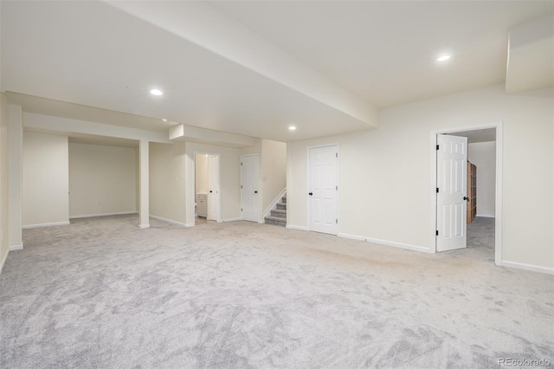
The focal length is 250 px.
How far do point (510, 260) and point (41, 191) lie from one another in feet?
31.7

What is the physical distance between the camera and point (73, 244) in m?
4.71

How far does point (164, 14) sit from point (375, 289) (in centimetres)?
316

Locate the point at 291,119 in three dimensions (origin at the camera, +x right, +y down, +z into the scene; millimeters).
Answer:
(237, -1083, 4219)

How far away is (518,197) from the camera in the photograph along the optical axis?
11.3 feet

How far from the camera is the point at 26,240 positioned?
5.03m

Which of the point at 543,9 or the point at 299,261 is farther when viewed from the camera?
the point at 299,261

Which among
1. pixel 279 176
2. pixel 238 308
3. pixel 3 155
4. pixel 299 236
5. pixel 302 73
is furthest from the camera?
pixel 279 176

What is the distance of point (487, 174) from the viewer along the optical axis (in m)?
8.86

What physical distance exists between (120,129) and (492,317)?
734 centimetres

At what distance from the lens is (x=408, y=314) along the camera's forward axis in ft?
7.46

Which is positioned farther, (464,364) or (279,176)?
(279,176)

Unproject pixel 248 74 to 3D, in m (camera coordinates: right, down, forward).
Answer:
(-0.28, -1.08, 2.52)

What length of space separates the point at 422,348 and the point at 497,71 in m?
3.38

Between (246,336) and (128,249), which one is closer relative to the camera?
(246,336)

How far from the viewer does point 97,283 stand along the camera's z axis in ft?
9.68

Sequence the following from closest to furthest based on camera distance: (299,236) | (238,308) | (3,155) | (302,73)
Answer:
(238,308) → (302,73) → (3,155) → (299,236)

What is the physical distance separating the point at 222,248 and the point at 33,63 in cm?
337

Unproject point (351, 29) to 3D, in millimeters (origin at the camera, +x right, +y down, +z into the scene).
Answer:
(676, -1411, 2324)

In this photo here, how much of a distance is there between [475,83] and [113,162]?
994 cm

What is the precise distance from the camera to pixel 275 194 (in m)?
7.82

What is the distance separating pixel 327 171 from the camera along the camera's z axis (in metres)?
5.73

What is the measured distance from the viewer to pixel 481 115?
12.3ft
